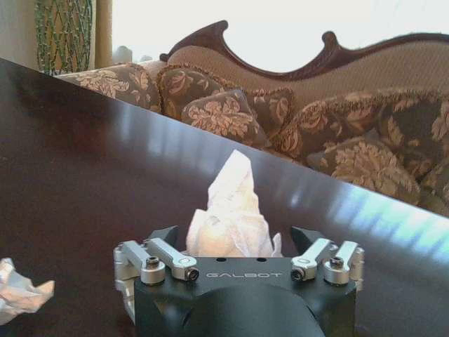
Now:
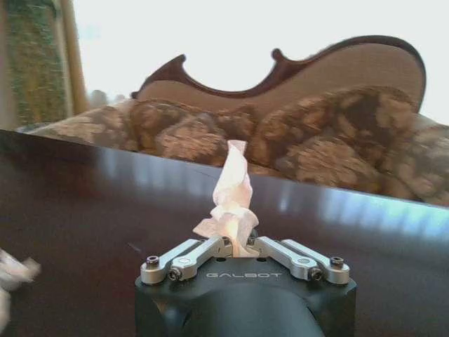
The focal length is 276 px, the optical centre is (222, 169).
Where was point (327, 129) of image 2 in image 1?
[371, 131]
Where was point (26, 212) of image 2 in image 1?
[44, 183]
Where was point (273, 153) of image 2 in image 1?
[307, 146]
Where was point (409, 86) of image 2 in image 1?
out of view
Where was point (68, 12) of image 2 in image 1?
out of view
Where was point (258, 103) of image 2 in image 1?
[299, 89]
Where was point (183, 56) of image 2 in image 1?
[225, 22]
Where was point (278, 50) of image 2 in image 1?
[331, 33]
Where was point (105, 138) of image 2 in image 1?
[128, 98]
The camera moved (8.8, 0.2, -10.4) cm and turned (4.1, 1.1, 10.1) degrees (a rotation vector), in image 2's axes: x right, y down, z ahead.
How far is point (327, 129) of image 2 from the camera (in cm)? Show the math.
In image 1: (371, 131)
Lens distortion: small
With the camera's turn undone = (371, 131) rotated by (-4.1, -1.1, -10.1) degrees = (356, 127)
Shift in x = 356 - 327 = 29 px
Pixels from centre = 356 - 222 = 134 px
Depth = (focal length * move right - pixels from centre * move ahead) / shift = (276 * 8.8 - 134 * (-10.4)) / 29 = (2428.8 - (-1393.6)) / 29 = 3822.4 / 29 = 131.8 cm
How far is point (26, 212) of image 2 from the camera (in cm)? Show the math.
In image 1: (44, 183)
Lens distortion: small
With the camera's turn undone = (44, 183) rotated by (-4.1, -1.1, -10.1) degrees = (42, 235)
Shift in y = 235 - 212 = 23 px
Pixels from centre = 235 - 169 = 66 px
Depth = (focal length * move down - pixels from centre * move ahead) / shift = (276 * 0.2 - 66 * (-10.4)) / 23 = (55.2 - (-686.4)) / 23 = 741.6 / 23 = 32.2 cm
